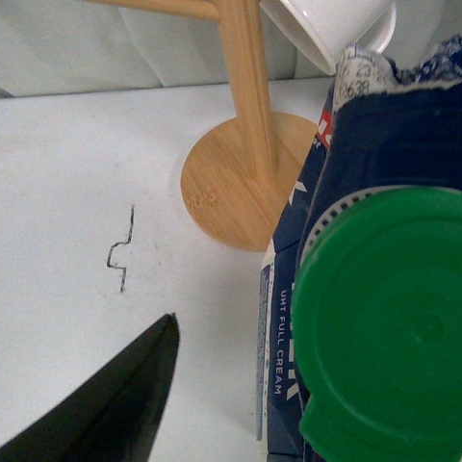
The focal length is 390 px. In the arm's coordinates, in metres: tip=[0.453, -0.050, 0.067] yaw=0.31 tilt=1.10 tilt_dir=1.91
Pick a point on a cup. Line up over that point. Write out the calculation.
Cup: pixel (320, 26)
Where the gripper would land: (314, 318)
Gap right in the picture ≈ 0.007 m
Gap up in the picture ≈ 0.136 m
Picture right, in the arm's axes = (cos(yaw), sin(yaw)) = (cos(0.31), sin(0.31)) = (0.952, 0.305)
Picture up, in the arm's axes = (-sin(yaw), cos(yaw)) = (-0.305, 0.952)
Move = gap right * picture right + gap up * picture up = 0.007 * (0.952, 0.305) + 0.136 * (-0.305, 0.952) = (-0.035, 0.132) m
Target = tip + move = (0.453, -0.050) + (-0.035, 0.132) = (0.418, 0.082) m
Distance to move = sqrt((-0.035)^2 + 0.132^2) = 0.137 m
Lined up already (within 0.02 m)? 0.137 >= 0.02, so no
